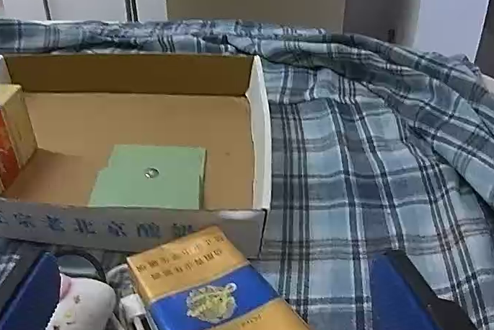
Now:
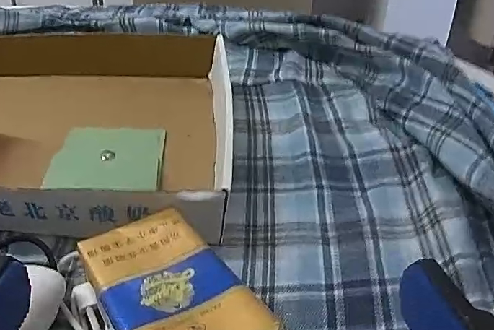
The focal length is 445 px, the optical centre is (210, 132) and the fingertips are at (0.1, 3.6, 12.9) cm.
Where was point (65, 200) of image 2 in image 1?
[114, 217]
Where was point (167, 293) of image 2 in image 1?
[211, 305]
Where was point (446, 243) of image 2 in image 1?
[468, 259]
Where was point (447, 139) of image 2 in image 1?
[473, 159]
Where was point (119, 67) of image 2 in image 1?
[159, 85]
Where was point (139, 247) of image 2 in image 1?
[185, 262]
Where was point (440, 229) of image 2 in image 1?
[463, 246]
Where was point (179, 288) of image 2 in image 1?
[222, 301]
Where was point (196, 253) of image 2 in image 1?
[237, 269]
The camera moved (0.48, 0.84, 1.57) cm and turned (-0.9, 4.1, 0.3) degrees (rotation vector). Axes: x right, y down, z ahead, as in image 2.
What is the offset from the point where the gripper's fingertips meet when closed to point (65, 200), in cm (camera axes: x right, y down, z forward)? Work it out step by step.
Same point in image 1: (114, 217)
Lens distortion: too large to triangulate
Estimated depth ≈ 21.0 cm
Right of the camera ≈ -7.2 cm
Down from the camera ≈ 3.3 cm
From the fingertips = (right, down, depth) - fingertips = (-7.2, 3.3, 21.0) - (0.1, 3.6, 12.9) = (-7.3, -0.3, 8.1) cm
If I closed now, would that point be between the fingertips? no
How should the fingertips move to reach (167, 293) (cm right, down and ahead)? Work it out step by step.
Same point in image 1: (211, 305)
Lens distortion: too large to triangulate
Estimated depth ≈ 16.6 cm
Right of the camera ≈ -1.7 cm
Down from the camera ≈ 6.3 cm
From the fingertips = (right, down, depth) - fingertips = (-1.7, 6.3, 16.6) - (0.1, 3.6, 12.9) = (-1.8, 2.7, 3.7) cm
If I closed now, would that point be between the fingertips? no
